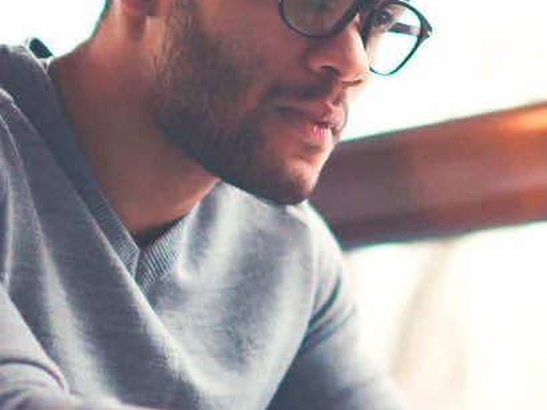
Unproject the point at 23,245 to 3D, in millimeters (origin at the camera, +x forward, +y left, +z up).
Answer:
(1303, 196, -32)

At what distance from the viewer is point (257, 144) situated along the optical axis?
1476 millimetres

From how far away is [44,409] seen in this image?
846 mm

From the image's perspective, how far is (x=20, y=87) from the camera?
1.40 metres

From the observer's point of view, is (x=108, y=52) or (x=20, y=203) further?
(x=108, y=52)

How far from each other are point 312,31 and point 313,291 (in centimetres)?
35

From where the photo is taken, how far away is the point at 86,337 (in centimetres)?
135

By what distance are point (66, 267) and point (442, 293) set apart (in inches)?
27.5

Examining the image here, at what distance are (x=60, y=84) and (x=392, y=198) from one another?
57 cm

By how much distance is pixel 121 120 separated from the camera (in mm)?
1478

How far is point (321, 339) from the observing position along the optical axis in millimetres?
1682

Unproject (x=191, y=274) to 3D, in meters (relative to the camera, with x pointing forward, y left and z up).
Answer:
(1.51, 0.07, -0.06)

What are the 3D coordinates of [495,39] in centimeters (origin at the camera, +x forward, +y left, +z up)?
(192, -27, 20)

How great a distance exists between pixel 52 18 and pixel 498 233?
90 cm

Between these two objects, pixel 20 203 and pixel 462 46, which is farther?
pixel 462 46

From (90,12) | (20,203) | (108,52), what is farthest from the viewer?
(90,12)

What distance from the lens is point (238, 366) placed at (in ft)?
5.00

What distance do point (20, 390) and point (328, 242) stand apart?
88 centimetres

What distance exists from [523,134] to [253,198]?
0.35 metres

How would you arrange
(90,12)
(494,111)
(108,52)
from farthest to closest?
(90,12) → (494,111) → (108,52)

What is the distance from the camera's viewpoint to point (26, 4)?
252 cm

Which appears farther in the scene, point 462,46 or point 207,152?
point 462,46

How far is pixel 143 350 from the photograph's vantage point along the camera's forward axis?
1390 mm
